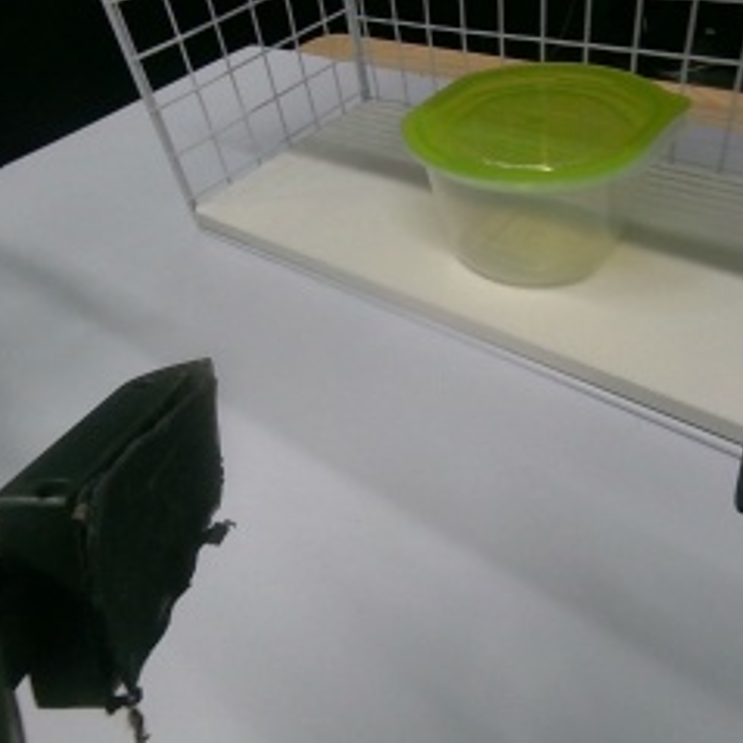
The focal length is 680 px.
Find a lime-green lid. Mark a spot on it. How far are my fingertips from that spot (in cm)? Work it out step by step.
Where the fingertips would meet: at (465, 421), depth ~ 11.2 cm
Lime-green lid: at (530, 125), depth ~ 26.9 cm
Forward = object depth - fingertip depth = 26.9 - 11.2 = 15.7 cm
Right of the fingertips ~ 3.9 cm
Down from the fingertips ~ -10.7 cm
Distance = sqrt(forward**2 + right**2 + down**2) = sqrt(15.7**2 + 3.9**2 + (-10.7)**2) = 19.4 cm
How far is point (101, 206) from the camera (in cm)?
42.5
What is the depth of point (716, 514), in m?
0.22
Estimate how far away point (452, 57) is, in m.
0.54
